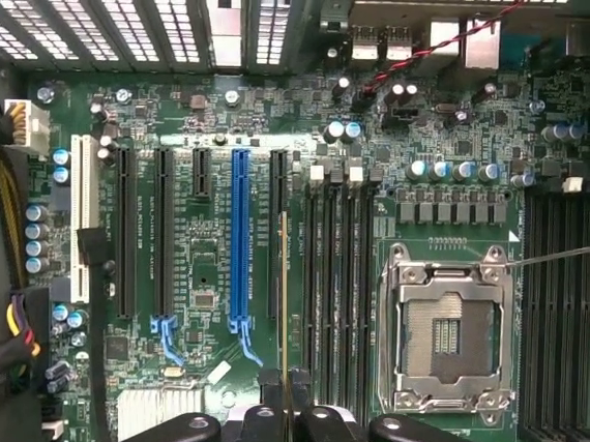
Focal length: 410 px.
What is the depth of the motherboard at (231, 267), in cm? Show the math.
Real size: about 25.9 cm
Opposite edges: (28, 269), (517, 265)
Apparent size = sqrt((517 - 28)^2 + (269 - 265)^2) = 489 px
Depth = focal length * real size / apparent size = 410 * 25.9 / 489 = 21.7 cm
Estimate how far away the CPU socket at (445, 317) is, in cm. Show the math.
Real size: about 8.2 cm
Opposite edges: (444, 411), (447, 263)
Apparent size = sqrt((447 - 444)^2 + (411 - 263)^2) = 148 px
Depth = focal length * real size / apparent size = 410 * 8.2 / 148 = 22.7 cm
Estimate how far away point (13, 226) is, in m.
0.208
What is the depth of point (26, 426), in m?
0.185
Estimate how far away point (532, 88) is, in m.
0.226
